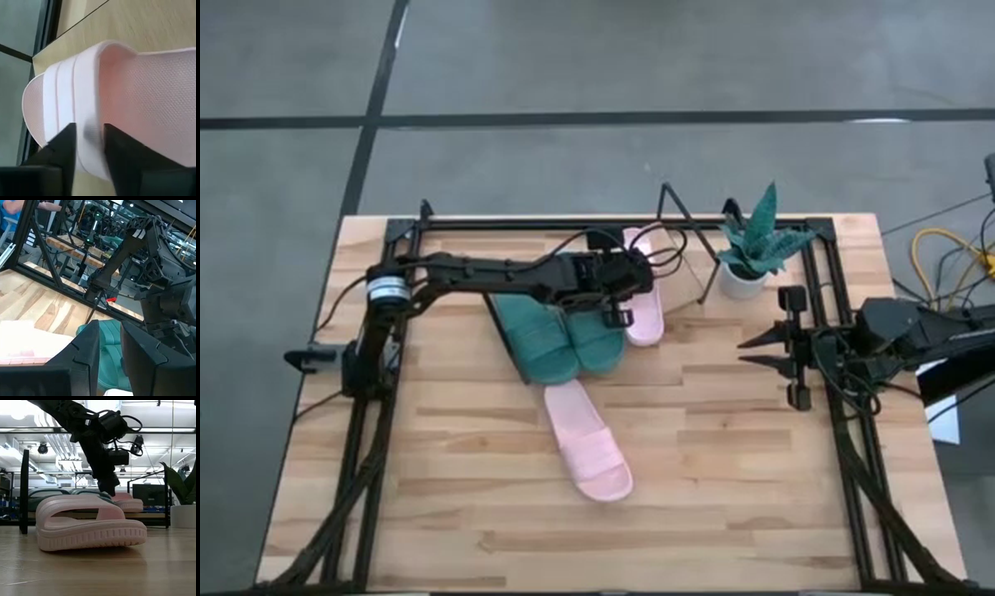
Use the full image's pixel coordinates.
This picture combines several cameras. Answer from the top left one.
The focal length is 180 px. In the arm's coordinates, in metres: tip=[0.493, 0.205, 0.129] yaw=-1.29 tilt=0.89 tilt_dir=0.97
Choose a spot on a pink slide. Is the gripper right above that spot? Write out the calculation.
Pink slide: pixel (159, 93)
Going straight down, the gripper lands at: (90, 130)
Gap right in the picture ≈ 0.035 m
Gap up in the picture ≈ 0.025 m
Picture right, in the arm's axes = (cos(yaw), sin(yaw)) = (cos(-1.29), sin(-1.29)) = (0.277, -0.961)
Picture up, in the arm's axes = (-sin(yaw), cos(yaw)) = (0.961, 0.277)
Move = gap right × picture right + gap up × picture up = 0.035 × (0.277, -0.961) + 0.025 × (0.961, 0.277) = (0.034, -0.027) m
Target = tip + move = (0.493, 0.205) + (0.034, -0.027) = (0.527, 0.178) m
Length of the move = √(0.034² + (-0.027)²) = 0.043 m
Lined up (within 0.02 m)? 0.043 ≥ 0.02, so no
